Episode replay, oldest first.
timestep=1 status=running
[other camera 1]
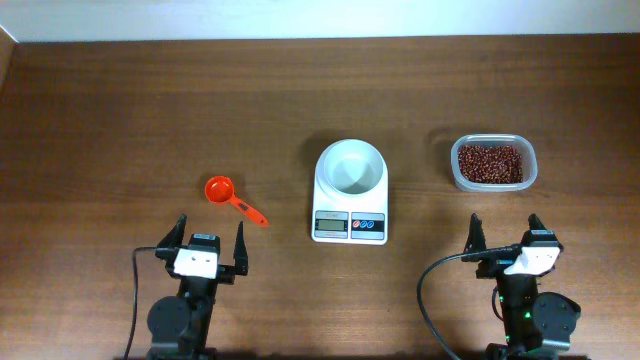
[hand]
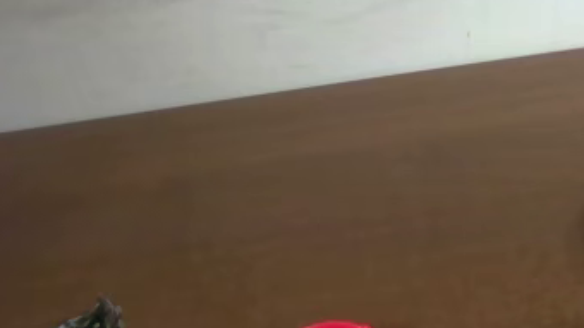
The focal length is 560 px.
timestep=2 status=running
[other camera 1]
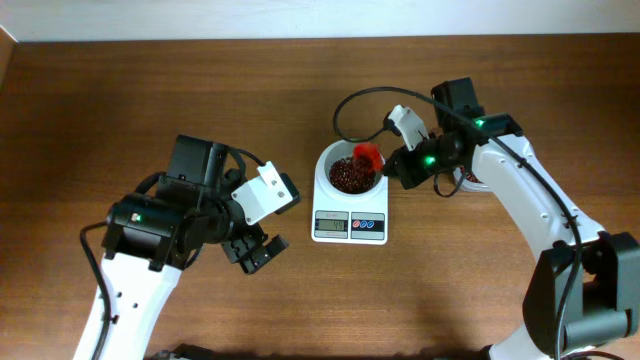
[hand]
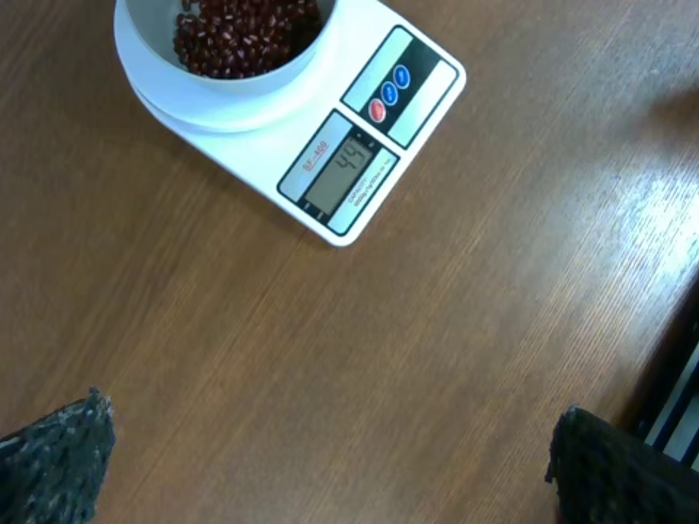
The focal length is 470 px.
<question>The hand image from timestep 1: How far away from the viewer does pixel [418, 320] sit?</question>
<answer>31.4 cm</answer>
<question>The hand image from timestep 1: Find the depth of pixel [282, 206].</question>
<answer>44.1 cm</answer>
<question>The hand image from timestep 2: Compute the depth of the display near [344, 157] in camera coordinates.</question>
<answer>31.6 cm</answer>
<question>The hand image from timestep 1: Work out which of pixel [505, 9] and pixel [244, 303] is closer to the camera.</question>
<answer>pixel [244, 303]</answer>
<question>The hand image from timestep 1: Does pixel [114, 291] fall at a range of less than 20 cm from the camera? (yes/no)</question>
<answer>no</answer>
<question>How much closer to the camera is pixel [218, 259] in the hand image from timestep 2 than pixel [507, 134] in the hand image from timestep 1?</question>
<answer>13.6 cm</answer>
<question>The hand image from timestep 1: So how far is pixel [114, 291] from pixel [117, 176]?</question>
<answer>16.3 cm</answer>
